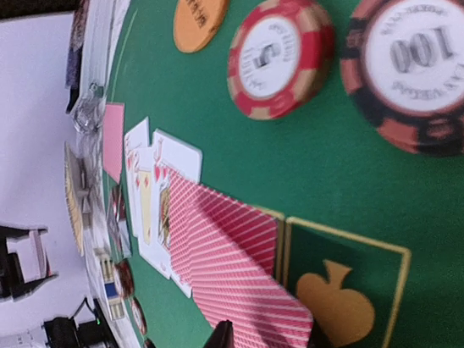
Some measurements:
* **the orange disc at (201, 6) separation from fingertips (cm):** 14.5
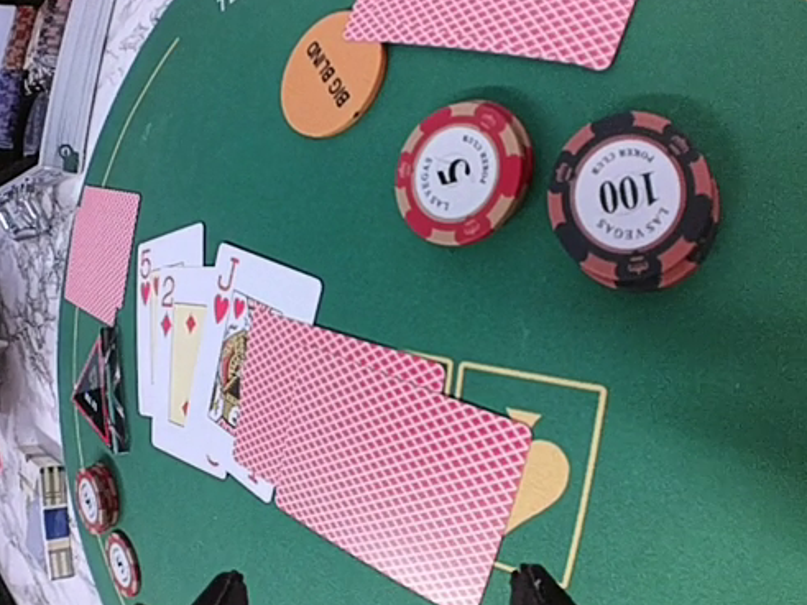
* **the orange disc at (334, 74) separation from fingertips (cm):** 16.6
